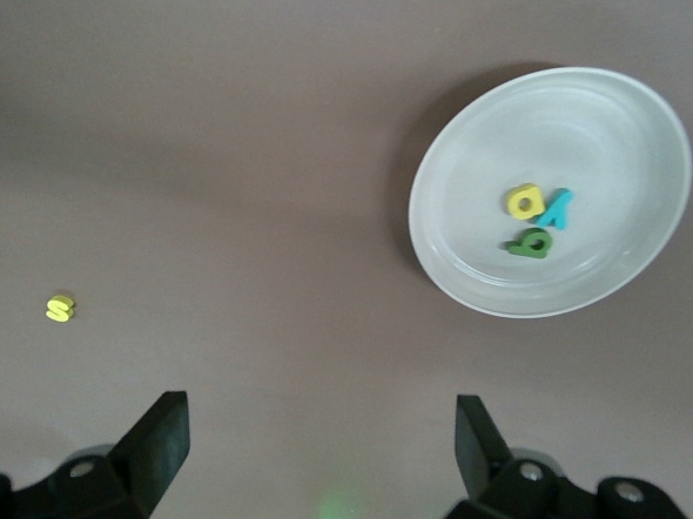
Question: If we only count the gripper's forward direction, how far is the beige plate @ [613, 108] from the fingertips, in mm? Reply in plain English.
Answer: 156 millimetres.

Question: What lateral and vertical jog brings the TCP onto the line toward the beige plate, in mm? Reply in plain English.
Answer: Adjust 187 millimetres to the right and 131 millimetres up.

